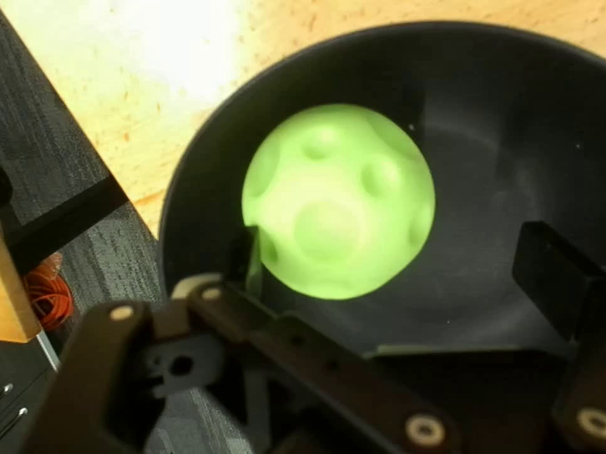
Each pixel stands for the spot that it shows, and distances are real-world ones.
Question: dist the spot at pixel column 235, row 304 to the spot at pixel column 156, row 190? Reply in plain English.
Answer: Taking depth into account, the spot at pixel column 235, row 304 and the spot at pixel column 156, row 190 are 13.2 cm apart.

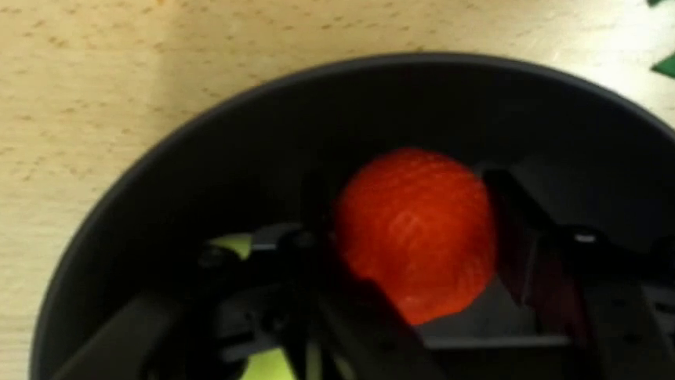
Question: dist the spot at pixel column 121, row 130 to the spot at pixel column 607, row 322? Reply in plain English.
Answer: Taking depth into account, the spot at pixel column 121, row 130 and the spot at pixel column 607, row 322 are 13.8 cm apart.

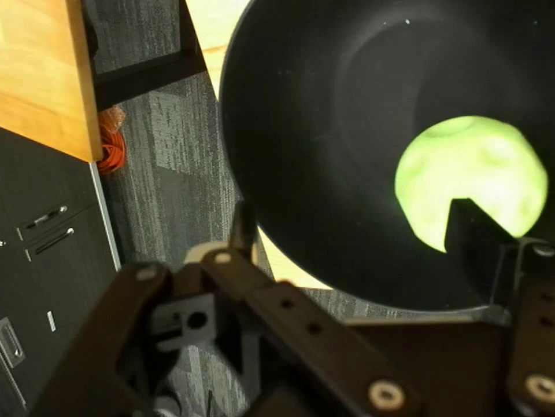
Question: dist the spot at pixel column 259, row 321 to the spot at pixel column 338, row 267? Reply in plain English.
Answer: Taking depth into account, the spot at pixel column 259, row 321 and the spot at pixel column 338, row 267 are 13.7 cm apart.

